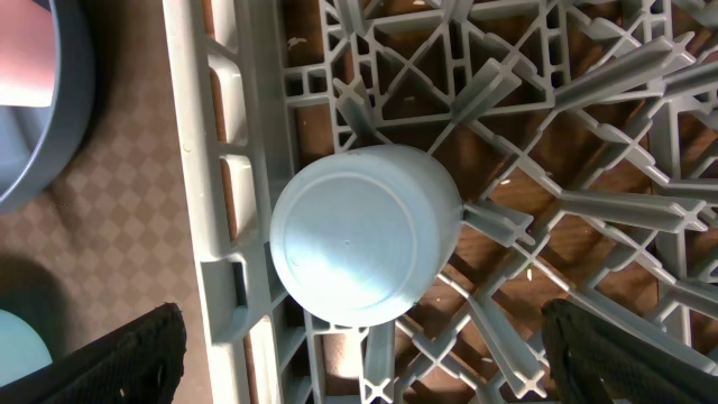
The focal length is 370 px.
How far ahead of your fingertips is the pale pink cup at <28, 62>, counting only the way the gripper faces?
12.3 centimeters
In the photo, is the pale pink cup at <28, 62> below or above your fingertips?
Above
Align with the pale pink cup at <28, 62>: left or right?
Left
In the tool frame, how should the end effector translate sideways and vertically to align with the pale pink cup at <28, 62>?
Left by 16.7 centimeters / up by 5.9 centimeters
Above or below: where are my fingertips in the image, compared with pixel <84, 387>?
Above
